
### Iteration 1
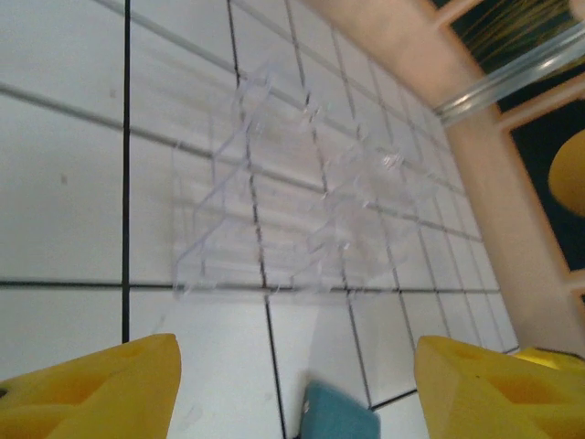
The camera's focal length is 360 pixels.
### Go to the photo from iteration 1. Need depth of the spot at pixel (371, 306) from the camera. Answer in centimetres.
35.2 centimeters, roughly.


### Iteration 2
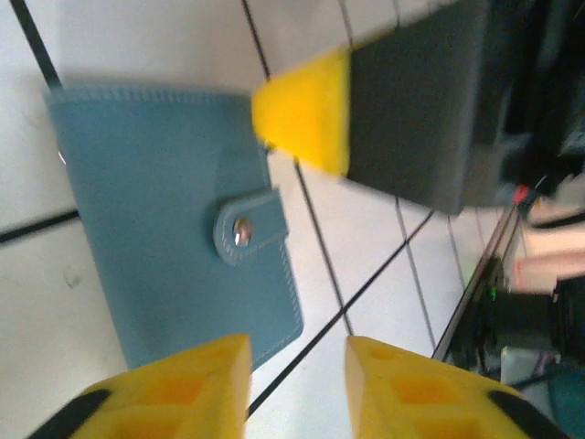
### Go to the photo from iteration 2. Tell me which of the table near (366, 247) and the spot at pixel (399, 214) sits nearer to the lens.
Should be the table near (366, 247).

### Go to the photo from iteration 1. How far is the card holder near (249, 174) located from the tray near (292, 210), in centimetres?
Around 5.2 centimeters, point to point.


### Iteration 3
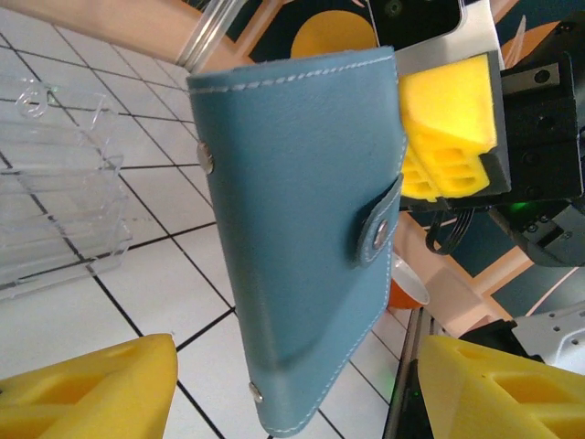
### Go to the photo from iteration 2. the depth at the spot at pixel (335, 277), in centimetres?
Approximately 20.7 centimeters.

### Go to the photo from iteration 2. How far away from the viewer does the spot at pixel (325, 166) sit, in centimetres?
It's roughly 10.6 centimeters from the lens.

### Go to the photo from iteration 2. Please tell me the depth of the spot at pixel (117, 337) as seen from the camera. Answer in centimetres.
Estimated at 11.5 centimeters.

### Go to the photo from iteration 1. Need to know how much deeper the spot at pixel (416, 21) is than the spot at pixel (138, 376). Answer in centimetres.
Approximately 53.0 centimeters.

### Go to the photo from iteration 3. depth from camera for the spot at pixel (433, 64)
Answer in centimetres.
Maybe 18.1 centimeters.

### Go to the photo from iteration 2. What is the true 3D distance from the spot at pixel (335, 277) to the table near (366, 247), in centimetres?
Somewhere around 3.9 centimeters.

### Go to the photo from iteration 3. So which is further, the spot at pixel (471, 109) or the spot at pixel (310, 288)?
The spot at pixel (471, 109) is the more distant one.

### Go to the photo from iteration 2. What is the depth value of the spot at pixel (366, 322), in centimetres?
Roughly 22.6 centimeters.

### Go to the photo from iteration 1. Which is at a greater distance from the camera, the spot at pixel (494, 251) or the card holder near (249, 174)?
The spot at pixel (494, 251), I'd say.

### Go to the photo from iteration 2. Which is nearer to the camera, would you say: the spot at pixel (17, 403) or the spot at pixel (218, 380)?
the spot at pixel (218, 380)

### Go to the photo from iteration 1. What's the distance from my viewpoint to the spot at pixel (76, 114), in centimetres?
Depth: 20.6 centimeters.

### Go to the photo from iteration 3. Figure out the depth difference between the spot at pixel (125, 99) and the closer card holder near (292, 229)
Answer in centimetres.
That's about 43.5 centimeters.

